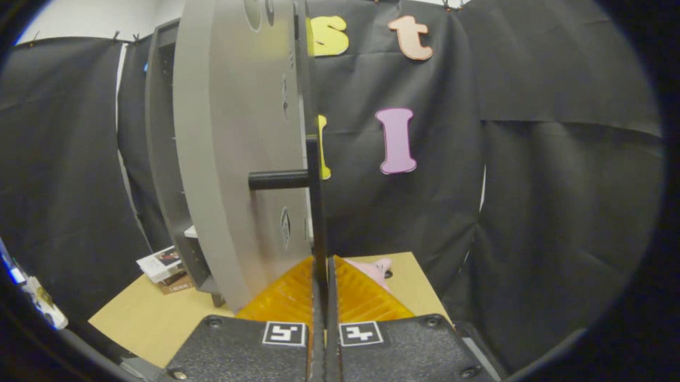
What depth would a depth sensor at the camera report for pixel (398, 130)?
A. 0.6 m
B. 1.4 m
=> B
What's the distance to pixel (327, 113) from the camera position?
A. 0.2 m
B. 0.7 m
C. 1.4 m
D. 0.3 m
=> C
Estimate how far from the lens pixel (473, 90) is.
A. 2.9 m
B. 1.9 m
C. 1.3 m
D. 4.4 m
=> C
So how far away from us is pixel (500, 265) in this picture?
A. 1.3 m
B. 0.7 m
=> A
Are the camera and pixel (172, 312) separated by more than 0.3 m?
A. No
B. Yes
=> B
